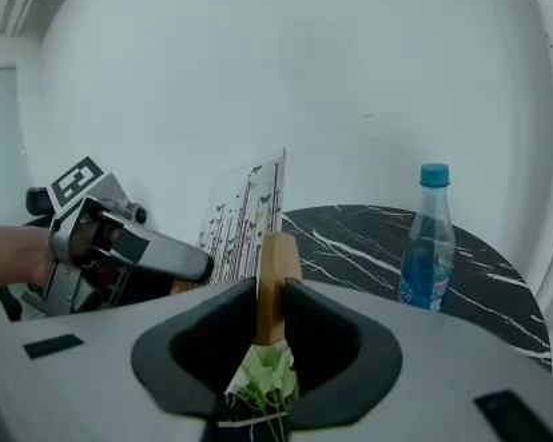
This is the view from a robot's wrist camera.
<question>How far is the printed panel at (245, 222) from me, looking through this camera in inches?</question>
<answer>Maybe 5.5 inches.</answer>
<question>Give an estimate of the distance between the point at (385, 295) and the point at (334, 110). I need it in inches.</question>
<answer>approx 20.5 inches</answer>
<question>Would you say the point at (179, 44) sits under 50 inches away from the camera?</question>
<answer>yes</answer>
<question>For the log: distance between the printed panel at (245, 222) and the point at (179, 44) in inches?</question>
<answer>Roughly 35.1 inches in a straight line.</answer>
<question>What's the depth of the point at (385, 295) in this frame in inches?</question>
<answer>The camera is 12.6 inches from the point at (385, 295).</answer>
